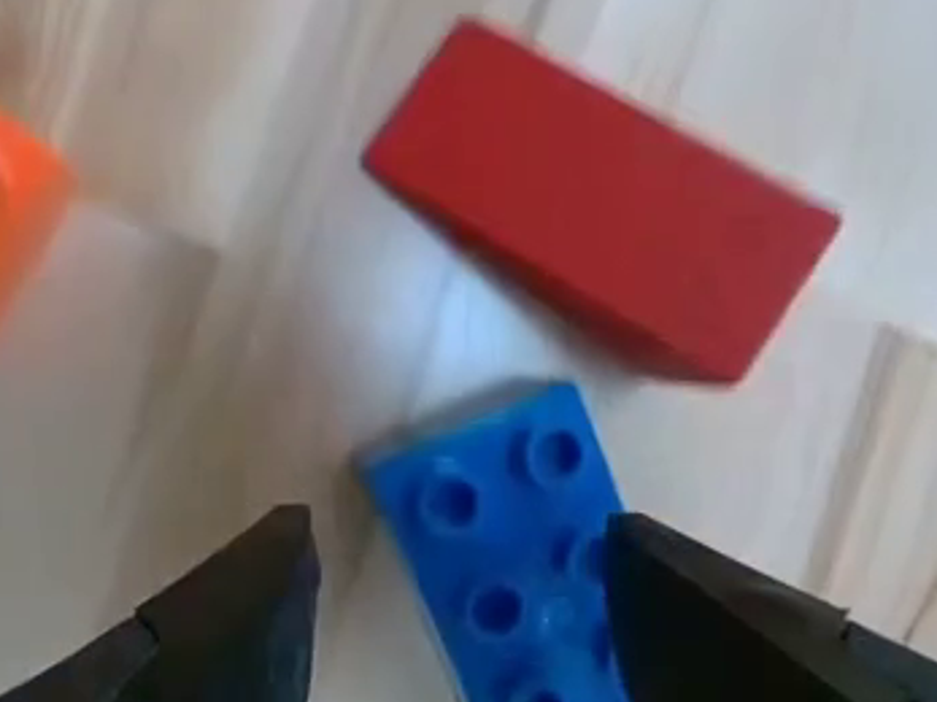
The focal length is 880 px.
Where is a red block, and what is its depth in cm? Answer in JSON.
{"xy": [635, 228], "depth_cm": 13.1}
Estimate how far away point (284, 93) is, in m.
0.14
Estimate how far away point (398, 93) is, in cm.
14.0
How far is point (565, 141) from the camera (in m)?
0.13
